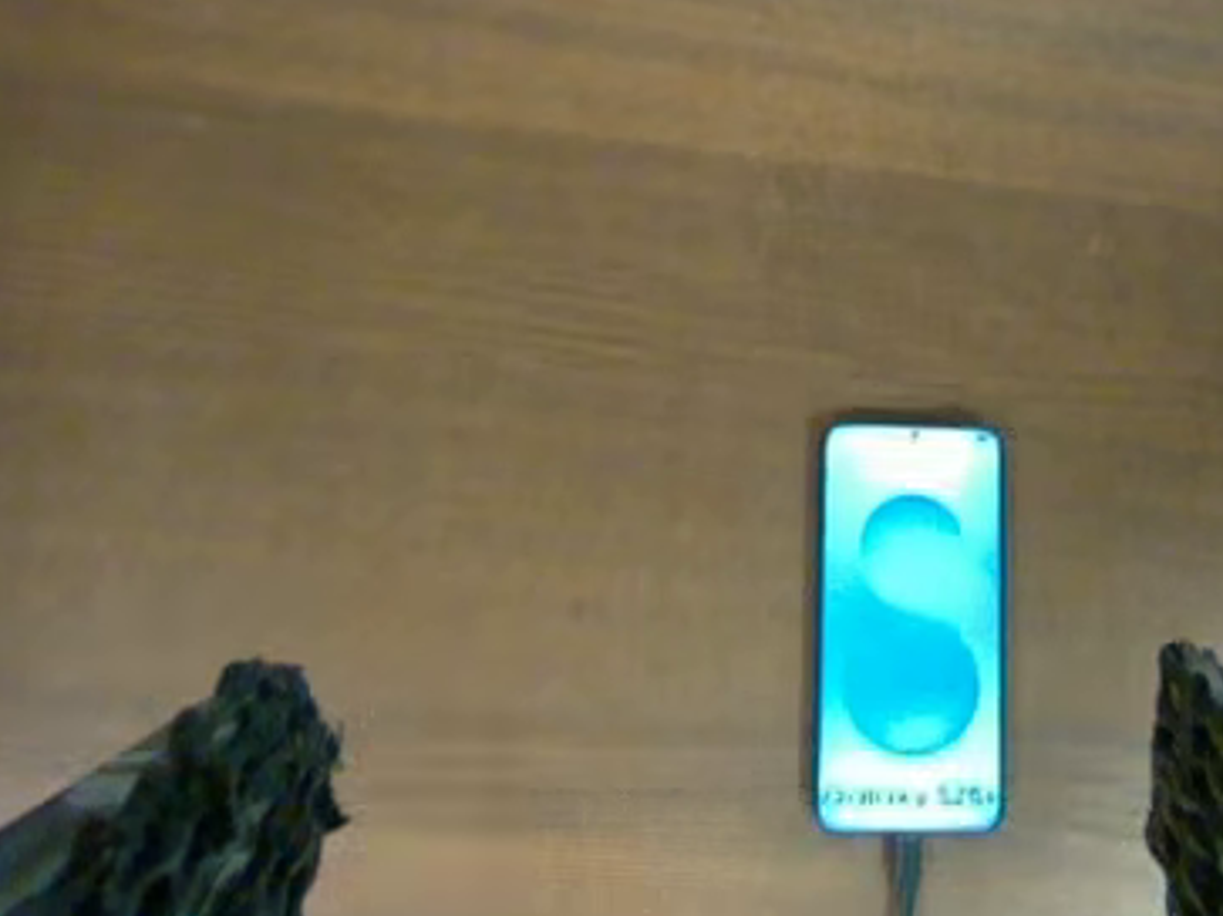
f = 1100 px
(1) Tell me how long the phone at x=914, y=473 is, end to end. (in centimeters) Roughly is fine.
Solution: 16 centimeters
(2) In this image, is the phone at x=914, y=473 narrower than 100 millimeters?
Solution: Yes
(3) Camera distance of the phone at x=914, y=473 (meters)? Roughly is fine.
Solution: 0.45 meters
